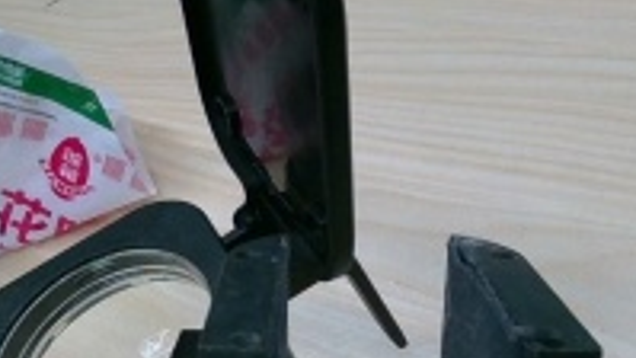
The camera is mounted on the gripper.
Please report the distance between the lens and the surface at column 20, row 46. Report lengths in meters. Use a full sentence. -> The surface at column 20, row 46 sits 0.295 meters from the camera.
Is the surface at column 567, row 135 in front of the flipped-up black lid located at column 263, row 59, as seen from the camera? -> No.
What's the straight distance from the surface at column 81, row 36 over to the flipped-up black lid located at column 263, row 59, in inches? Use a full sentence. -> A straight line from the surface at column 81, row 36 to the flipped-up black lid located at column 263, row 59 would be 14.9 inches long.
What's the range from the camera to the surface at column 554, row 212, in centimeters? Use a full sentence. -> The surface at column 554, row 212 lies at roughly 25.1 centimeters from the camera.
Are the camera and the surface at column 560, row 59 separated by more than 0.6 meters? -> No.
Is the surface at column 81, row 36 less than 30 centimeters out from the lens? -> No.
